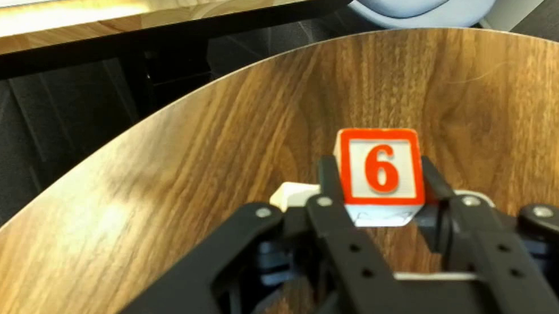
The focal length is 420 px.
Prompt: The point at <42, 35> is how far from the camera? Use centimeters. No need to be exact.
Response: 47 cm

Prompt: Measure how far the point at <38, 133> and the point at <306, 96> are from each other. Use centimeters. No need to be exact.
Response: 122 cm

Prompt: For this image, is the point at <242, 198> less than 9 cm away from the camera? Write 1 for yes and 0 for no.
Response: 0

